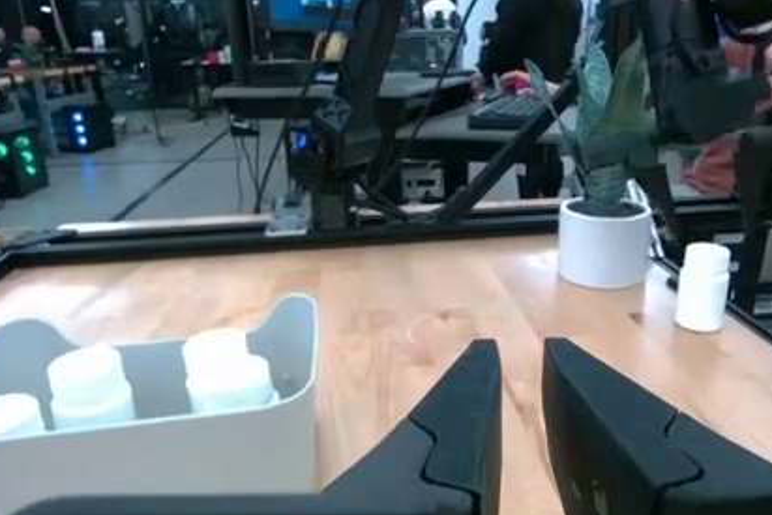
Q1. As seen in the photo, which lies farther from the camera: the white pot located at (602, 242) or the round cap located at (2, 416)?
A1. white pot

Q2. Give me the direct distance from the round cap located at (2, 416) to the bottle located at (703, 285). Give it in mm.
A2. 490

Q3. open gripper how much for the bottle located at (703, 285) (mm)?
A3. 40

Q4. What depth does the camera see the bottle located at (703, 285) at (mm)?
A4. 520

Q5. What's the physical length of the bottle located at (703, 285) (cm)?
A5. 7.6

